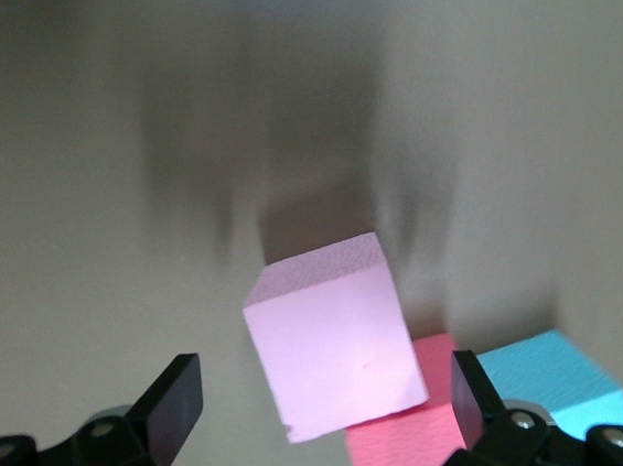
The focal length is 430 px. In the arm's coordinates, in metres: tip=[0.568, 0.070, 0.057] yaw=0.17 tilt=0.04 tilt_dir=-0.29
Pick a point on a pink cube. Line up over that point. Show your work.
Pink cube: at (334, 335)
Spot straight below the gripper: (327, 351)
Gap right in the image ≈ 0.002 m
Gap up in the image ≈ 0.007 m
Image right, in the arm's axes = (cos(yaw), sin(yaw)) = (cos(0.17), sin(0.17)) = (0.986, 0.169)
Image up, in the arm's axes = (-sin(yaw), cos(yaw)) = (-0.169, 0.986)
Move = gap right × image right + gap up × image up = 0.002 × (0.986, 0.169) + 0.007 × (-0.169, 0.986) = (0.001, 0.007) m
New position = tip + move = (0.568, 0.070) + (0.001, 0.007) = (0.569, 0.077) m
Length of the move = √(0.001² + 0.007²) = 0.007 m
Lined up already (within 0.02 m)? 0.007 < 0.02, so yes
